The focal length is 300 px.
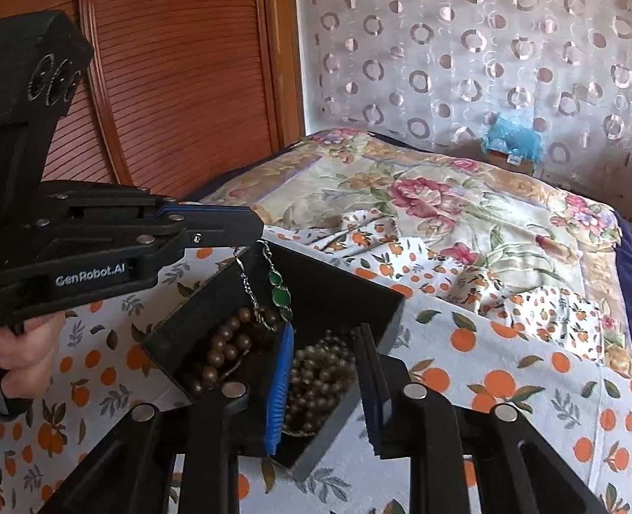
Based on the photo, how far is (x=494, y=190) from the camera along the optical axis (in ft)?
3.108

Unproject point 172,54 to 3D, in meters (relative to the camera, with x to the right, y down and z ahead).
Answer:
(-0.457, -0.636, 0.710)

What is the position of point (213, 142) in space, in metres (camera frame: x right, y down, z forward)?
(-0.376, -0.416, 1.005)

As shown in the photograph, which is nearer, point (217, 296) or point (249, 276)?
point (217, 296)

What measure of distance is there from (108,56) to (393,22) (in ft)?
5.305

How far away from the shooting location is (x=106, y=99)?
23.56 inches

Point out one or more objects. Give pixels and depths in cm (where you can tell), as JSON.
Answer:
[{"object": "black open box", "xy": [325, 286], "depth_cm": 21.7}, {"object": "floral quilt", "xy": [448, 203], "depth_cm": 89.9}, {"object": "dark brown bead bracelet", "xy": [223, 355]}, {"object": "wooden sliding door", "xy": [169, 51], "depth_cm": 69.6}]

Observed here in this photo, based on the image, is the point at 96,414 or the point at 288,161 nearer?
the point at 96,414

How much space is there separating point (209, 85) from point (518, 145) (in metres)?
1.616

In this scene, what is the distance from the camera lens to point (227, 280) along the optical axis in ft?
0.737

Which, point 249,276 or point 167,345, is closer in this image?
point 167,345

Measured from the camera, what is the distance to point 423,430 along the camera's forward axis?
6.2cm

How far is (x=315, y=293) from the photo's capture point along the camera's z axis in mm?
226

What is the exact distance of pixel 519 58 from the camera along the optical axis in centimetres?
112.7

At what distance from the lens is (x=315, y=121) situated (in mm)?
2174

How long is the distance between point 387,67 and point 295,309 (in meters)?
1.923

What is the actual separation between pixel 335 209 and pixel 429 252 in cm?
31.7

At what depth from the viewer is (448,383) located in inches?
7.44
